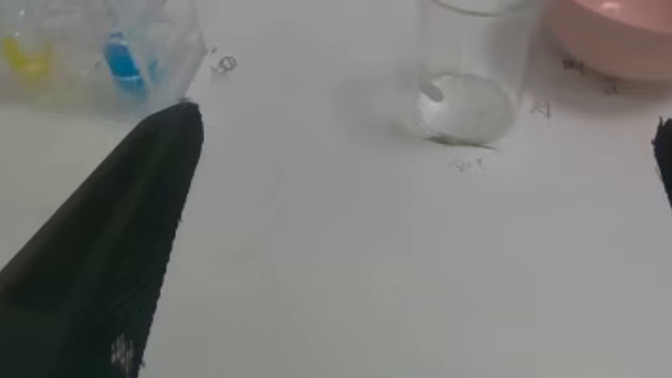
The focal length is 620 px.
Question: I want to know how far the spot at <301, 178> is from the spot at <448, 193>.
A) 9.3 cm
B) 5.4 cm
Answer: A)

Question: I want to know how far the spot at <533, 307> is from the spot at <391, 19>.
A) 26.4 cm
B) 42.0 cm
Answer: A)

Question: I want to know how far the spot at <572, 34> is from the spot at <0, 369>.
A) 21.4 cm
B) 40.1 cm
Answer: B)

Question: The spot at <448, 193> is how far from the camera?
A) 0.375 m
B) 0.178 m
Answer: A)

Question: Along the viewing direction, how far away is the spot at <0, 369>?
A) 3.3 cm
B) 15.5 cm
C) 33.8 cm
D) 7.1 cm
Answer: D)

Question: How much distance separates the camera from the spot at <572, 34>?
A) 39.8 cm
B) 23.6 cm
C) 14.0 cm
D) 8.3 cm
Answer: A)

